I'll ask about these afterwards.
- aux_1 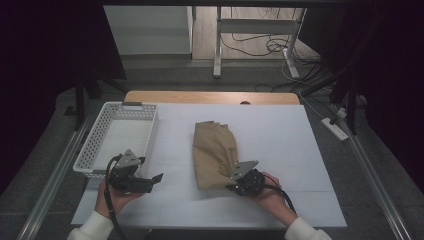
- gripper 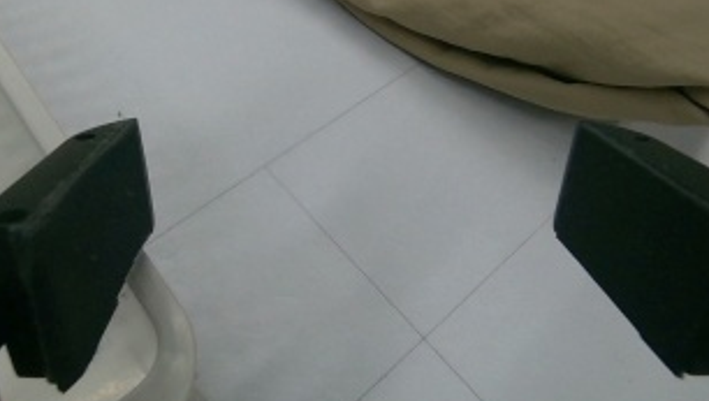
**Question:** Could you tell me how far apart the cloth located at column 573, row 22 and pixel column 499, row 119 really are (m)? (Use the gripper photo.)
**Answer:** About 0.049 m.

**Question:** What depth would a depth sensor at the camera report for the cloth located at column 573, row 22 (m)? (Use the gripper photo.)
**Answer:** About 0.209 m.

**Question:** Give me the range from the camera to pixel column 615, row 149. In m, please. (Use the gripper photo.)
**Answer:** About 0.087 m.

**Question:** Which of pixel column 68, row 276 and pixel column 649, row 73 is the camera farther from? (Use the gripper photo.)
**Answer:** Pixel column 649, row 73.

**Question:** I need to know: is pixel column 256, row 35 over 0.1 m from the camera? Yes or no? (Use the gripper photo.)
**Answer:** Yes.

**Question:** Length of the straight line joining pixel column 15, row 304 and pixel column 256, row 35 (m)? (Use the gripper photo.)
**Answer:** About 0.204 m.

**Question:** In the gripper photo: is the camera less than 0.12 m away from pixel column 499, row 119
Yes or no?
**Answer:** No.

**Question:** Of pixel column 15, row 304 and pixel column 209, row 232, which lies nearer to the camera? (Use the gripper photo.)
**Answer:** Pixel column 15, row 304.

